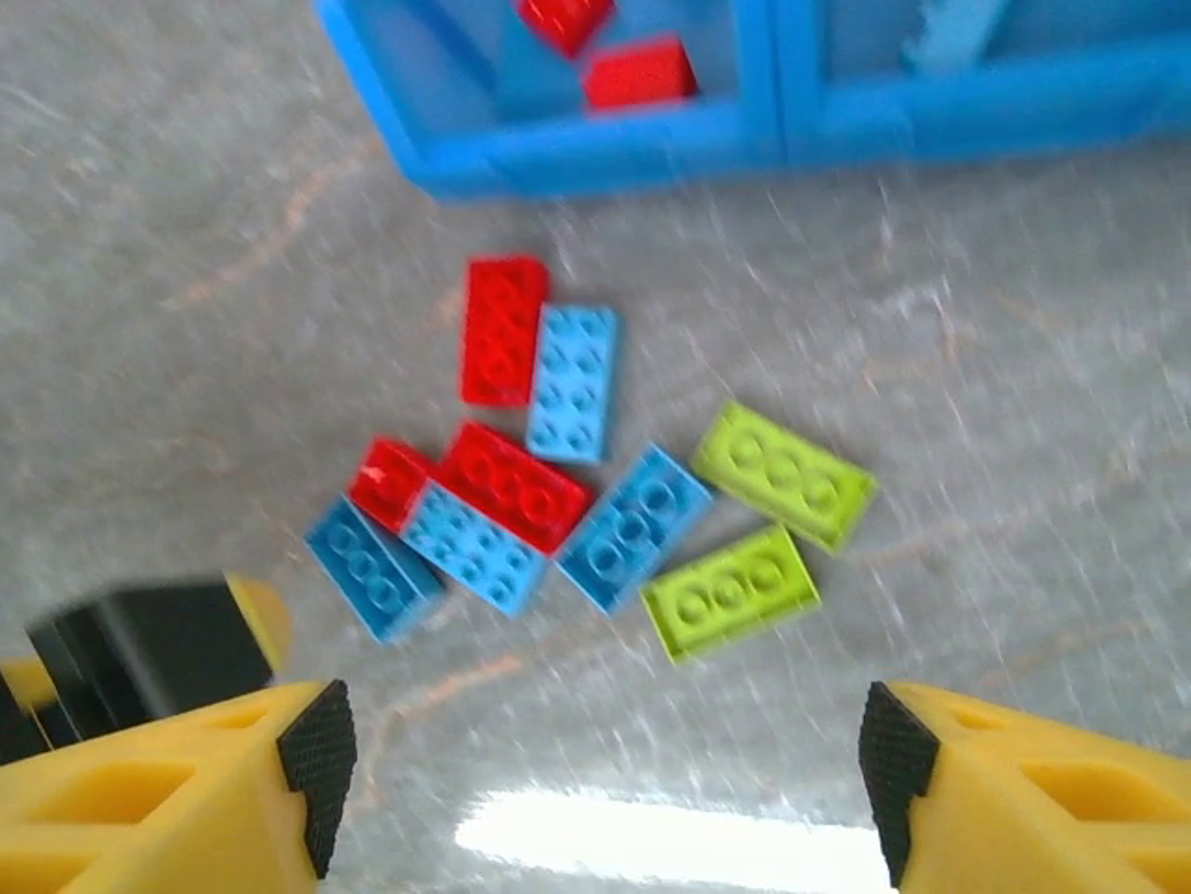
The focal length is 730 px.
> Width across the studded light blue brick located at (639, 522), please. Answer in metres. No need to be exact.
0.03 m
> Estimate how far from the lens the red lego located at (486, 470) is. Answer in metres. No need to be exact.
0.31 m
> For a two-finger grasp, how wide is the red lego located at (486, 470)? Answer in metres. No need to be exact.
0.03 m
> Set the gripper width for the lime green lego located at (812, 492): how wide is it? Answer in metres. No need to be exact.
0.03 m
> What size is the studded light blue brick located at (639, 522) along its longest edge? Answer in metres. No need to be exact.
0.06 m
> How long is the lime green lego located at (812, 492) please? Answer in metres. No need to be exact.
0.07 m
